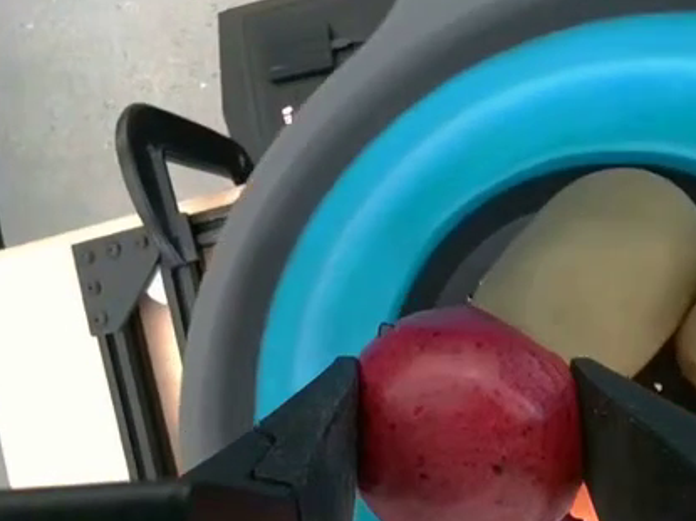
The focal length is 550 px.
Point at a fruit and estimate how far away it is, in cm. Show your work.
Position in the image: (591, 283)
Opposite edges: (533, 219), (685, 310)
Apparent span = √((685 − 533)² + (310 − 219)²) = 177 px
True span ≈ 4.3 cm
Depth = focal length × true span ÷ apparent span = 550 × 4.3 ÷ 177 = 13.4 cm
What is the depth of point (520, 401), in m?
0.089
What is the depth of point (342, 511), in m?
0.080
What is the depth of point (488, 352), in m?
0.093
